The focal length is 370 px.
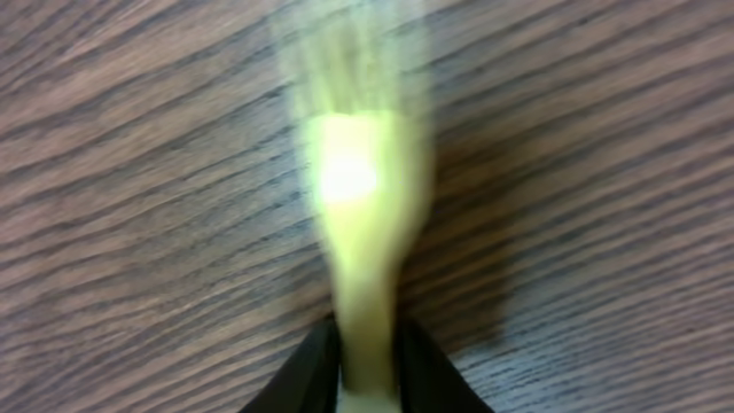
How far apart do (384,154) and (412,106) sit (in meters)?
0.014

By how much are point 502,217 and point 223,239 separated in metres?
0.073

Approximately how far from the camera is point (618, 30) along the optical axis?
81mm

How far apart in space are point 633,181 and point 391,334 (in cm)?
6.8

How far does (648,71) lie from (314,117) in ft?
0.250

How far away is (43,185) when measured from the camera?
0.102m

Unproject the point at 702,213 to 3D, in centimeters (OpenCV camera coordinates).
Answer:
(8.0, 0.2, 8.7)

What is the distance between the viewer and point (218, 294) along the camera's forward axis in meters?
0.103

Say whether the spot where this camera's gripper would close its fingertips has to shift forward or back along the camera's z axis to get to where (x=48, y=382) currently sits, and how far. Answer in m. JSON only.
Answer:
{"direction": "forward", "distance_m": 0.019}

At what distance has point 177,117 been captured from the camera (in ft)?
0.311

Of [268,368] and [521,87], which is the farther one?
[268,368]

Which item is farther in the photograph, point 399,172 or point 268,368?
point 268,368

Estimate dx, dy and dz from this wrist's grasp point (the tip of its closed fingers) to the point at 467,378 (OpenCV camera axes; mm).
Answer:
(28, 12, 5)

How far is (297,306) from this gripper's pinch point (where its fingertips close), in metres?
0.020

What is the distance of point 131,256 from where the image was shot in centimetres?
10.3

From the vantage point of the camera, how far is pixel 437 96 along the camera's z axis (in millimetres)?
88

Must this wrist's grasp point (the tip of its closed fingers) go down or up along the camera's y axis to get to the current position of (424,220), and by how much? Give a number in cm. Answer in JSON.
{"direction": "up", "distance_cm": 3.1}

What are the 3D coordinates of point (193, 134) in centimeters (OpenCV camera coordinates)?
(-4.4, -1.8, 9.5)

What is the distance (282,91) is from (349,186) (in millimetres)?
30

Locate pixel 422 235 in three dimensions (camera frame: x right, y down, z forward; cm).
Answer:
(1.5, 0.8, 9.4)

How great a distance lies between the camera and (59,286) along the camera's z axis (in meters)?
0.107

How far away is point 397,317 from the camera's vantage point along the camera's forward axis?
0.097 meters

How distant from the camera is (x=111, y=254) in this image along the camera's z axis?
104 mm

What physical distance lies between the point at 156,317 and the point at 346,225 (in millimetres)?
65
